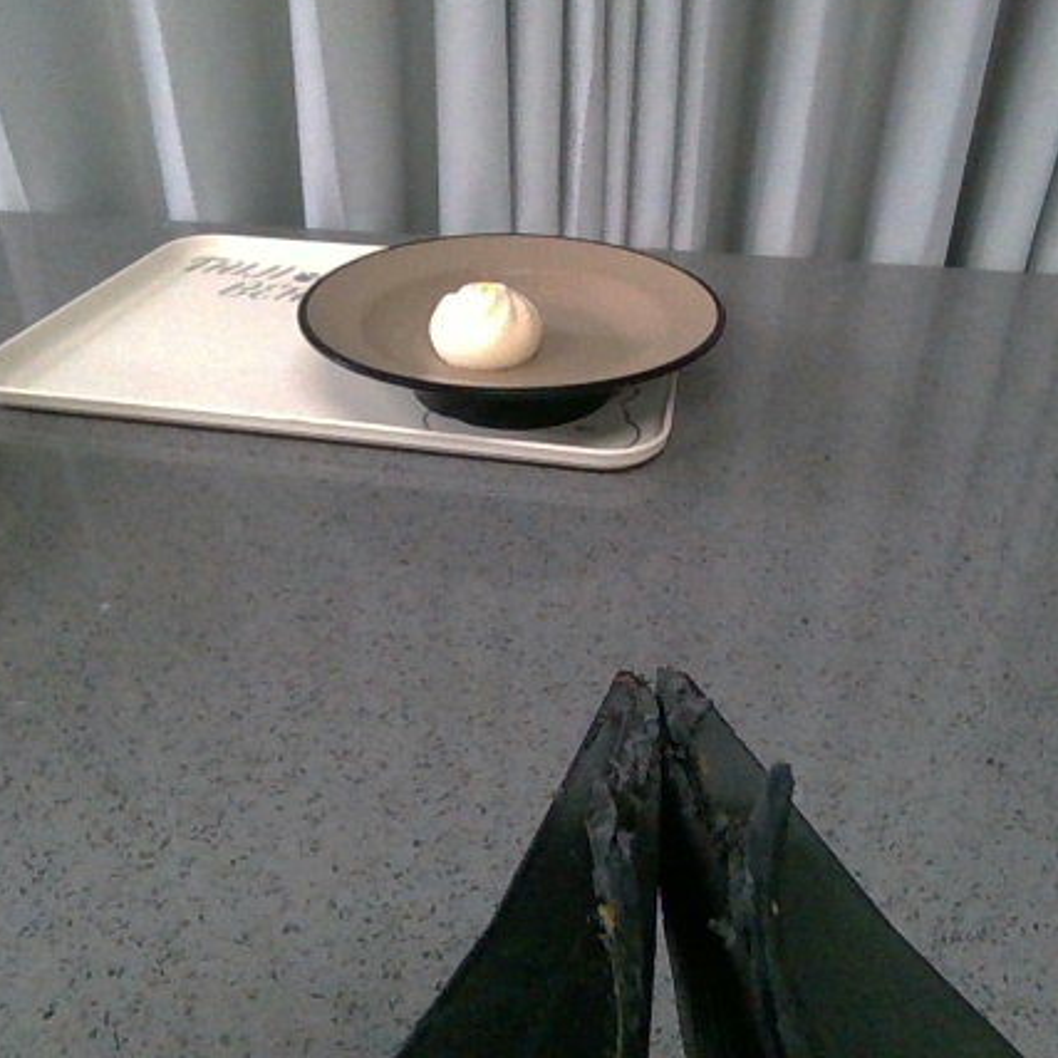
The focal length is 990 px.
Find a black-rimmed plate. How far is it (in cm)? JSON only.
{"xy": [628, 315], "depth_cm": 55.6}
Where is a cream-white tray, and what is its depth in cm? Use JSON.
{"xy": [187, 338], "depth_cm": 59.7}
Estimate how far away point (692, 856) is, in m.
0.076
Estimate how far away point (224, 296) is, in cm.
65.9
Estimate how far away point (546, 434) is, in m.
0.489
